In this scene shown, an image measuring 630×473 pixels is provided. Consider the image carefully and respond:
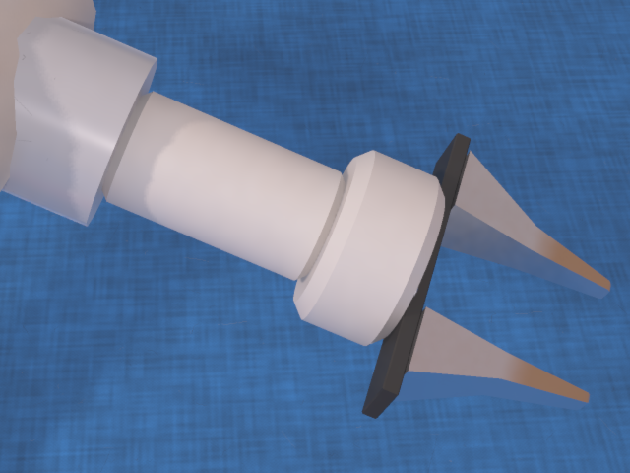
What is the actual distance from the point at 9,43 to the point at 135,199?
0.07 meters

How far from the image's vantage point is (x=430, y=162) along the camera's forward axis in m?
1.03

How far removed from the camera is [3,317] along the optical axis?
0.90 meters

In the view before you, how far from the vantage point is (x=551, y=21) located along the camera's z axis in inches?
46.10

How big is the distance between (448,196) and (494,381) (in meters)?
0.07

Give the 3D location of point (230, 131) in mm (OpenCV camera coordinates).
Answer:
(-29, -37, 467)

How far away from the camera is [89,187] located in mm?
448

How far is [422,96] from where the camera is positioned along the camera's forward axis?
1089 millimetres

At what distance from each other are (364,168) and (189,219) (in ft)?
0.21

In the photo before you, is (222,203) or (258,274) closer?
(222,203)

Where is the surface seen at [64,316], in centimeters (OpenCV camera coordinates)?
(-16.9, 5.4, 90.2)

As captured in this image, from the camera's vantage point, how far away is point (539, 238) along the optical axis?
0.50 meters

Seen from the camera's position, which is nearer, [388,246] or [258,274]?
[388,246]

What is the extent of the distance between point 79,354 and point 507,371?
1.539 ft

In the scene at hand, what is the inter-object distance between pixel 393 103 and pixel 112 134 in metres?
0.66

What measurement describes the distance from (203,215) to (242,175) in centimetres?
1.9

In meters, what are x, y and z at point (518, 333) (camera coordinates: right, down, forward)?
(0.138, 0.066, 0.905)

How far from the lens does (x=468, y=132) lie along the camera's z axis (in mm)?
1057

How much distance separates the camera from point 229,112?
1065 millimetres

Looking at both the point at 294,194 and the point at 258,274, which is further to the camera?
the point at 258,274

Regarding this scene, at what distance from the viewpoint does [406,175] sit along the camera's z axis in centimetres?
46.6
